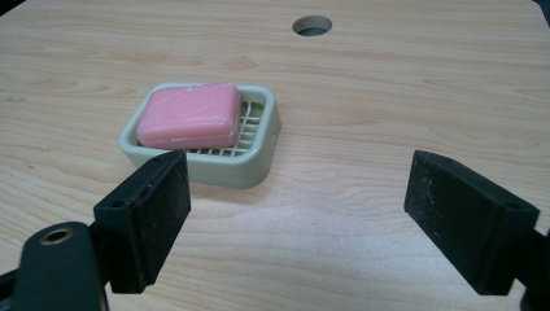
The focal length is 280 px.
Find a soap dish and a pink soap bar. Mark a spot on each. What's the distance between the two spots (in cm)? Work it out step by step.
Soap dish: at (234, 166), depth ≈ 20.2 cm
Pink soap bar: at (191, 113), depth ≈ 21.7 cm
Offset across the image ≈ 5.3 cm
Depth offset = 21.7 - 20.2 = 1.5 cm
Distance = √(offset across the image² + depth offset²) = √(5.3² + 1.5²) = 5.5 cm
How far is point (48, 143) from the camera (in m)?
0.28
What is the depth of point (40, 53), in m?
0.40
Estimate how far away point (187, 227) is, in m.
0.21
